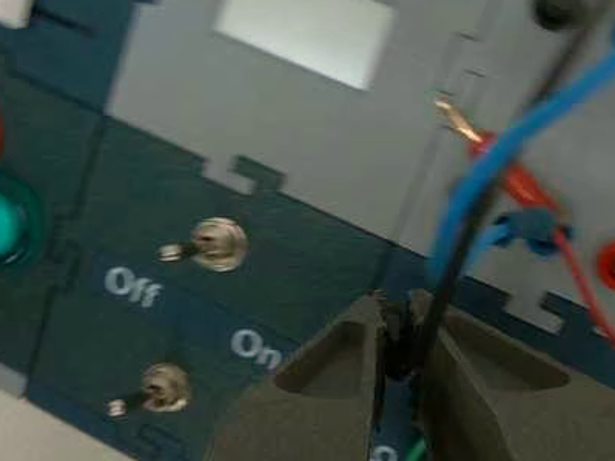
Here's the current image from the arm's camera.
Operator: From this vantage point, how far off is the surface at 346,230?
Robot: 0.197 metres.
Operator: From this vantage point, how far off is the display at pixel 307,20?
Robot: 0.187 metres.
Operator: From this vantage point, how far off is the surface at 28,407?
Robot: 0.355 metres.
